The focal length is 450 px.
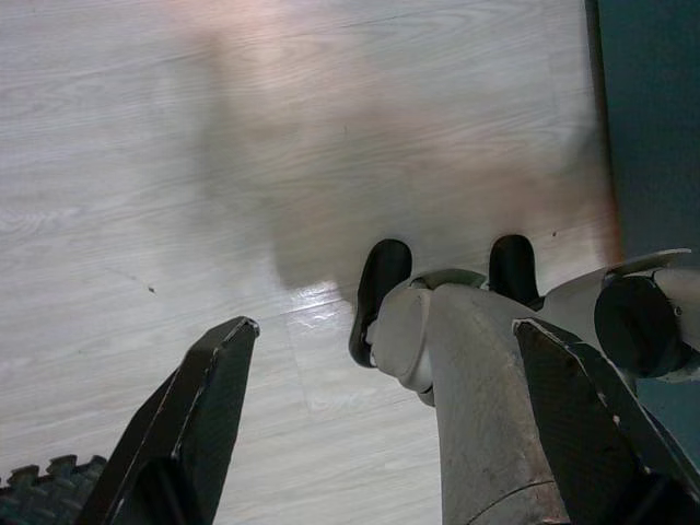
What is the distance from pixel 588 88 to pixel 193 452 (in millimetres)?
744

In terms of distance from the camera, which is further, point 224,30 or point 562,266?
point 562,266

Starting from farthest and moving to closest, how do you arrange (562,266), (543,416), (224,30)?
(562,266) → (224,30) → (543,416)

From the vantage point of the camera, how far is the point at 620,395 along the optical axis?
3.03 inches

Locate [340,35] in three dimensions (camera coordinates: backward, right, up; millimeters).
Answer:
(-593, -17, 298)

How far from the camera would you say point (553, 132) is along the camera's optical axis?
0.654 metres

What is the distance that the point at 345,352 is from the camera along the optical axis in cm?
68.5

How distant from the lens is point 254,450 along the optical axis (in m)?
0.693

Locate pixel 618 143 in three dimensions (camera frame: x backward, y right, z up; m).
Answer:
(-0.606, 0.363, 0.158)

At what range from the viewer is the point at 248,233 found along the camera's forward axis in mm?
630

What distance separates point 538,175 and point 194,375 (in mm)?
671

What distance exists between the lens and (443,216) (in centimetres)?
64.9

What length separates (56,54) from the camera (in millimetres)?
544

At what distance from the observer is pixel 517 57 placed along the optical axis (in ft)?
2.066

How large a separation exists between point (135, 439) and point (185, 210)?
58.7 cm

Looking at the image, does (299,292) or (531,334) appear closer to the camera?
(531,334)

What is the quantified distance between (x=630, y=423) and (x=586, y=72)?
2.333 feet
